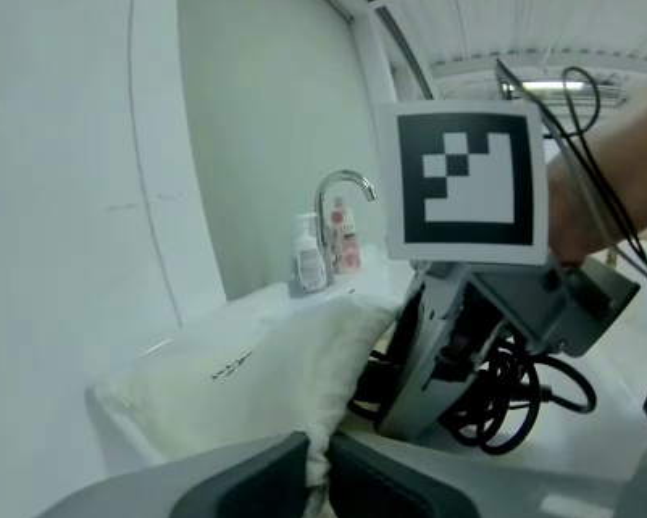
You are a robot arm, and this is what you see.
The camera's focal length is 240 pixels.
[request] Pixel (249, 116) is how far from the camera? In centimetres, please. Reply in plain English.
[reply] I'd say 70.1 cm.
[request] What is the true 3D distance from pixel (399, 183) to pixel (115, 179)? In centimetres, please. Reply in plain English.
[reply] Around 36.3 cm.
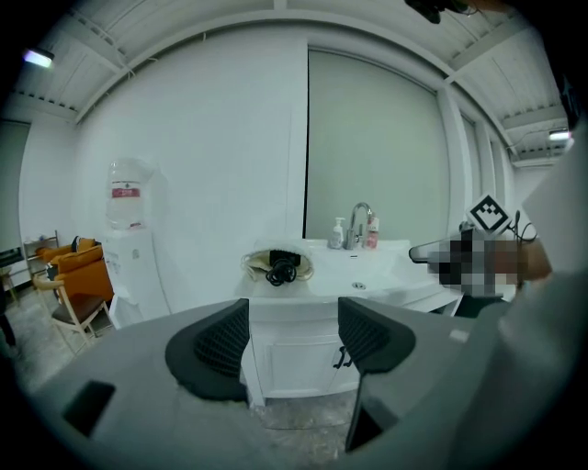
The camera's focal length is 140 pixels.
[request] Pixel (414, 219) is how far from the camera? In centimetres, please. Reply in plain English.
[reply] I'd say 94.5 cm.
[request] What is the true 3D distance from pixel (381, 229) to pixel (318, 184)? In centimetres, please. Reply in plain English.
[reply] Around 57.9 cm.
